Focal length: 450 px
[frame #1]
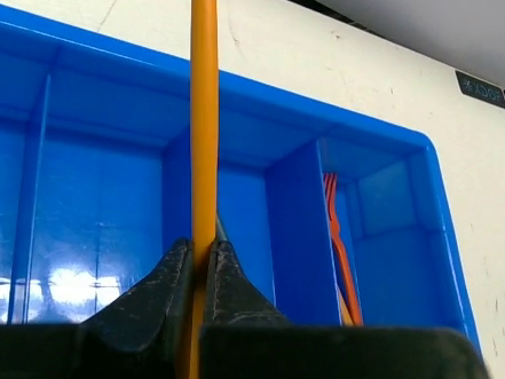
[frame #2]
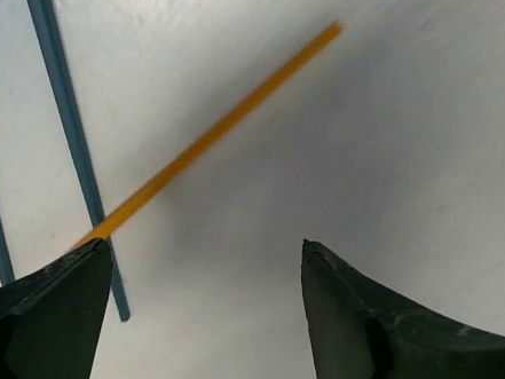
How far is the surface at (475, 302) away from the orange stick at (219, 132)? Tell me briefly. approx 5.5 in
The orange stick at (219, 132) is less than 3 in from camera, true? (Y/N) N
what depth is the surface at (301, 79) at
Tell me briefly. Around 6.5 in.
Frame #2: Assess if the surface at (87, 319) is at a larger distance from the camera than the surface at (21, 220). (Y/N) N
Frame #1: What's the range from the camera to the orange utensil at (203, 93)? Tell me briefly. Roughly 5.0 in.
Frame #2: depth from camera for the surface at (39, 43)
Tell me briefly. I'd estimate 6.2 in.
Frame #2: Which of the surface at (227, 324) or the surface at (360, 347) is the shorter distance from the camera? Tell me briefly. The surface at (360, 347) is closer.
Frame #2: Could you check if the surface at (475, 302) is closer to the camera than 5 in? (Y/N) N
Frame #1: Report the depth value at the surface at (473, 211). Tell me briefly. I'd estimate 19.4 in.
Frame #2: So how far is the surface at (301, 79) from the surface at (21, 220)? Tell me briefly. Just about 5.5 in.
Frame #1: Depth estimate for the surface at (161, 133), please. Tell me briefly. Maybe 10.6 in.
